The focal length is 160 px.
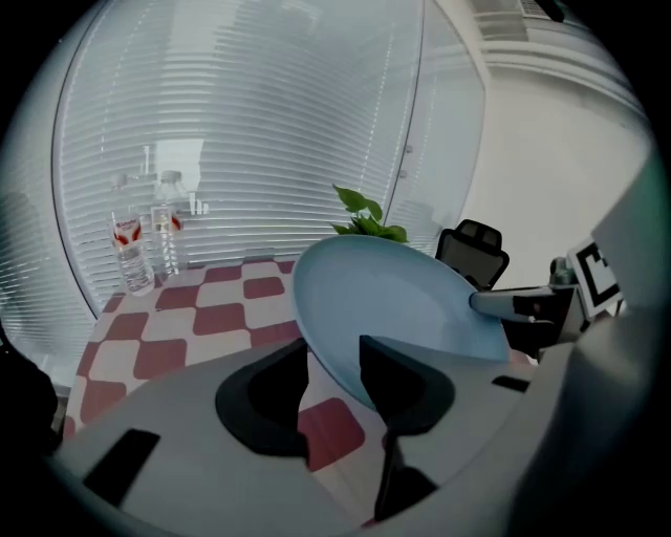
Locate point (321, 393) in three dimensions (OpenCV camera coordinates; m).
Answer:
(-0.015, 0.155, 0.155)

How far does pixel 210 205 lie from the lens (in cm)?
30.6

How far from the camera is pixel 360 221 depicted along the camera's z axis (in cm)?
30.6

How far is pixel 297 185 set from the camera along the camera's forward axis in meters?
0.405

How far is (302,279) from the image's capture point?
13.4 cm

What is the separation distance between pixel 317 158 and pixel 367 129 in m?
0.218

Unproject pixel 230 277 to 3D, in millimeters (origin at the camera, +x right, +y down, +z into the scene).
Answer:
(-232, 31, 317)

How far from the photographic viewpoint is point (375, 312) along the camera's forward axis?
14.6cm

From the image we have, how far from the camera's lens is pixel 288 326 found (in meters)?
0.239

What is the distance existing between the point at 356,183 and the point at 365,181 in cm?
4.0

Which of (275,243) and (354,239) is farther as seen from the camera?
(275,243)

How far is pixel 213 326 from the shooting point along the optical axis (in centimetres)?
20.0

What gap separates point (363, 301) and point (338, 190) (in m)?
0.202

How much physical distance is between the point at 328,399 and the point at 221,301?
0.241m

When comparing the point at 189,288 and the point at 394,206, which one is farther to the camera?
the point at 394,206

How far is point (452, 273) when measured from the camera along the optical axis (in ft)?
0.595

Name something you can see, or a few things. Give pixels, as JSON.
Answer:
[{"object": "blinds", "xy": [240, 125]}]

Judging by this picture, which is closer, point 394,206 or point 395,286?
point 395,286
